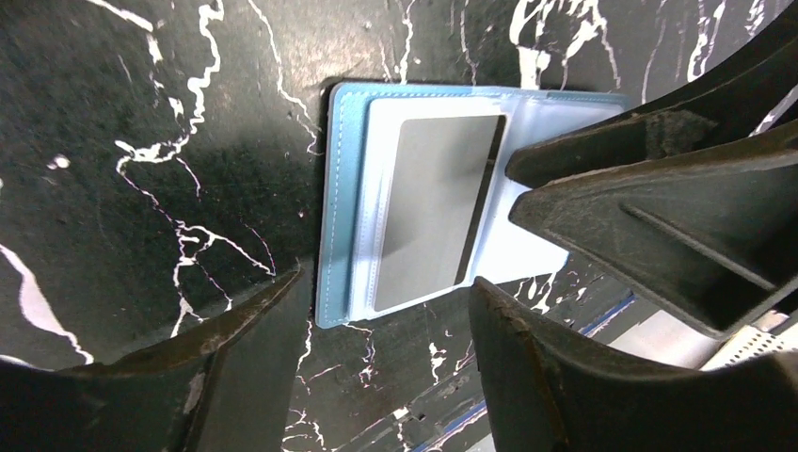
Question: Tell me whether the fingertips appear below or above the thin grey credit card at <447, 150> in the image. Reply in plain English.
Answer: The fingertips appear below the thin grey credit card at <447, 150> in the image.

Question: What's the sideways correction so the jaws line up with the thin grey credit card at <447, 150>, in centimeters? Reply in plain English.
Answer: Taken left-right from the claw, the thin grey credit card at <447, 150> is located 2.4 cm to the right.

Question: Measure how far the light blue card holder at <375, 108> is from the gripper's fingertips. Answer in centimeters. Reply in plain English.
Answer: The gap from the gripper tips to the light blue card holder at <375, 108> is around 6.0 cm.

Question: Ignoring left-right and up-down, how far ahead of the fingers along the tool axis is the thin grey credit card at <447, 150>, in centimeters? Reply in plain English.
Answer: Looking down the gripper's axis, the fingertips are behind the thin grey credit card at <447, 150> by 4.2 cm.

